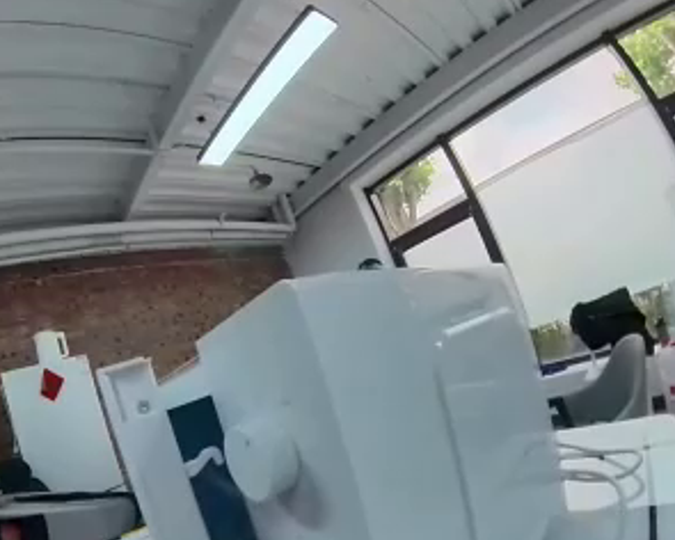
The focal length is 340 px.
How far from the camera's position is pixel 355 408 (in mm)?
127

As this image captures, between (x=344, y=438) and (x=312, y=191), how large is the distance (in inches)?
148.46

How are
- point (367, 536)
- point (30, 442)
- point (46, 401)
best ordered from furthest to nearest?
1. point (46, 401)
2. point (30, 442)
3. point (367, 536)

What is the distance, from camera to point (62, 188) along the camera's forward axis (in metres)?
2.148

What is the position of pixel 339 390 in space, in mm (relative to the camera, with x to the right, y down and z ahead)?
(2, 44, 125)

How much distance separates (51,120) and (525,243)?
3.437 m

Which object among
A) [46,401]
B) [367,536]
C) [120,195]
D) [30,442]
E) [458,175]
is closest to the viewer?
[367,536]

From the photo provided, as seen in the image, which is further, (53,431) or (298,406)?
(53,431)

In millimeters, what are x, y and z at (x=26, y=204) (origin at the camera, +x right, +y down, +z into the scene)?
(-2237, -676, 2023)

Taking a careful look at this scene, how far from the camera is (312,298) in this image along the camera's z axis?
136mm

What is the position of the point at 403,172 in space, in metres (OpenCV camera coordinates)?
(0.646, -0.939, 3.572)

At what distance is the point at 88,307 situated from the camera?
2.273m

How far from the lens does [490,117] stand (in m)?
3.069

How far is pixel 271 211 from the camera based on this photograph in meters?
4.003

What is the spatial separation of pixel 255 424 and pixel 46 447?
2022 millimetres

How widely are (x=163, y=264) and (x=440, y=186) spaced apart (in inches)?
102.08

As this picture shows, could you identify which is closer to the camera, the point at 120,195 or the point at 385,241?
the point at 120,195

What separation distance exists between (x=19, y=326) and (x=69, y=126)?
4.789 feet

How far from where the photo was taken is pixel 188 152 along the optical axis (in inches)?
102.52

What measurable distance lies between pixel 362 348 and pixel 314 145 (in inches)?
132.88

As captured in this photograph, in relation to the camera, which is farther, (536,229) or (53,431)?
(536,229)

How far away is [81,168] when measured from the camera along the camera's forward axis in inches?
83.22

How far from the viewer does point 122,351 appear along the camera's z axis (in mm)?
2308
